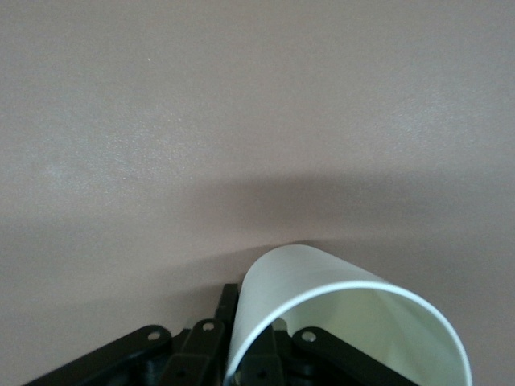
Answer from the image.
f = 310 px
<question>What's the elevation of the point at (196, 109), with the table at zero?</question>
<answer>Roughly 0 mm</answer>
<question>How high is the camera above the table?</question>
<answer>Roughly 175 mm</answer>
